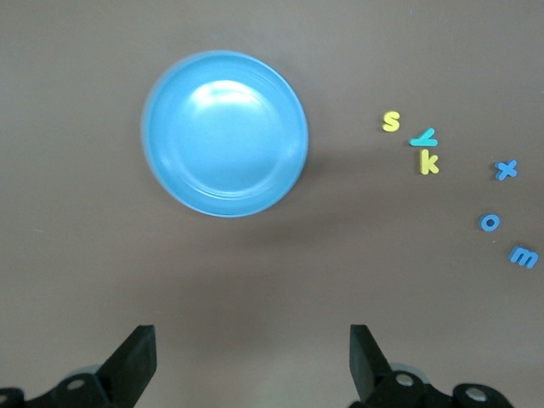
60 cm forward along the gripper axis — would that still leave it short of the blue plate at (225, 129)? Answer yes or no.
Answer:
no
left or right to line up w/ the blue plate at (225, 129)?
Answer:
left
For the blue plate at (225, 129), give the up-or-down offset from the gripper's boresight in the wrist image.
Answer:
13.7 cm up
